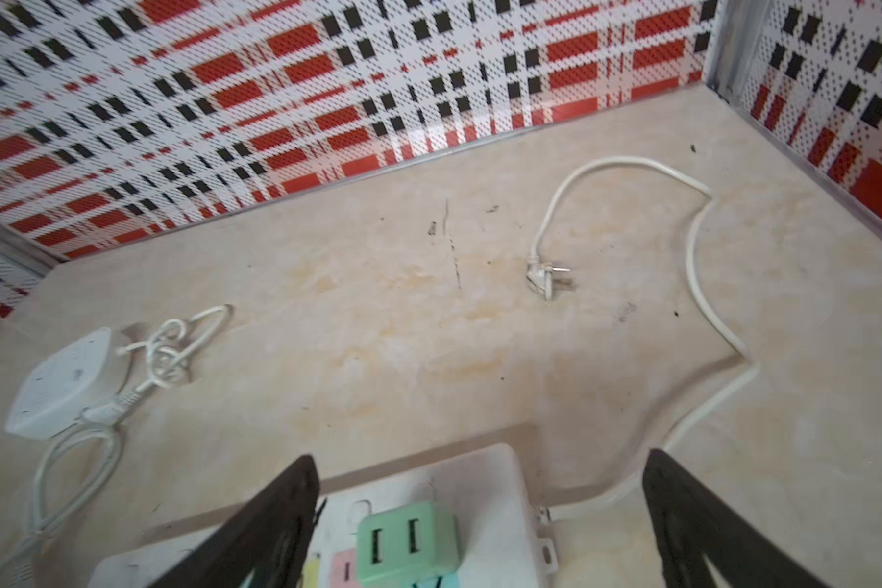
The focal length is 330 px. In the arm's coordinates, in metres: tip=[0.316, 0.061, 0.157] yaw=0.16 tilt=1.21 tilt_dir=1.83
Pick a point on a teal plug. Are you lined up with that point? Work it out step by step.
Teal plug: pixel (406, 540)
Spot straight below the gripper: (525, 537)
Error right in the image ≈ -0.049 m
Error up in the image ≈ -0.005 m
Image right, in the arm's axes = (cos(yaw), sin(yaw)) = (cos(0.16), sin(0.16)) = (0.987, 0.159)
Image up, in the arm's axes = (-sin(yaw), cos(yaw)) = (-0.159, 0.987)
Move = error right × image right + error up × image up = -0.049 × (0.987, 0.159) + (-0.005) × (-0.159, 0.987) = (-0.048, -0.013) m
Target = tip + move = (0.316, 0.061) + (-0.048, -0.013) = (0.268, 0.048) m
Length of the move = √((-0.048)² + (-0.013)²) = 0.050 m
Lined up (within 0.02 m)? 0.050 ≥ 0.02, so no
